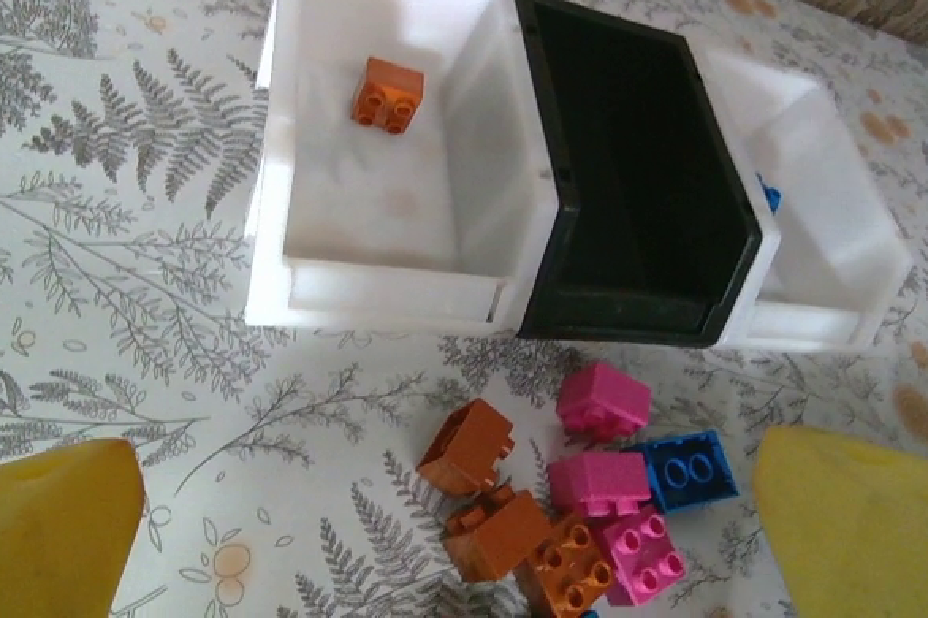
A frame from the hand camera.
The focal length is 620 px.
<question>I need to know which of the orange-brown brick at (x=504, y=523) and the blue brick at (x=688, y=466) is closer to the gripper fingertips.</question>
<answer>My pick is the orange-brown brick.</answer>
<question>From the tips of the fingers, how far is it to the blocky orange-brown lego at (x=472, y=439)?</question>
<answer>6.4in.</answer>
